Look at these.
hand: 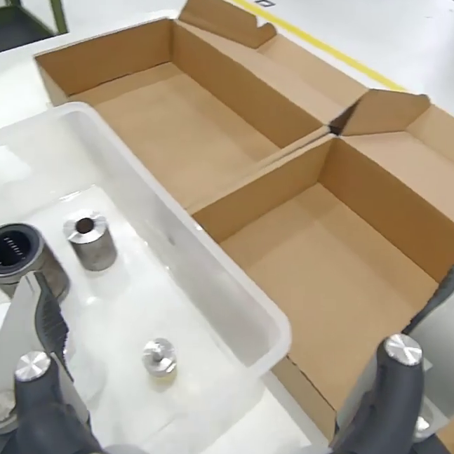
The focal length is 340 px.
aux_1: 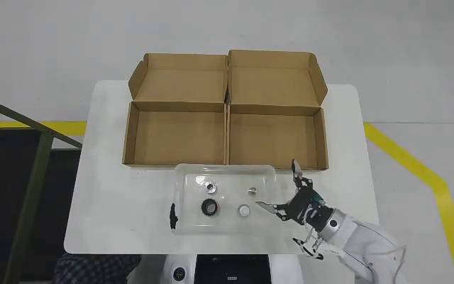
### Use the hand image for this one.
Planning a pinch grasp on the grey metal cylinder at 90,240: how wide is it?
3.6 cm

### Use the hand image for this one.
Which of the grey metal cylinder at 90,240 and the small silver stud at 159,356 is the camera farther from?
the grey metal cylinder

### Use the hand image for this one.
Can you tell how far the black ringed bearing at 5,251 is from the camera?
27.7 cm

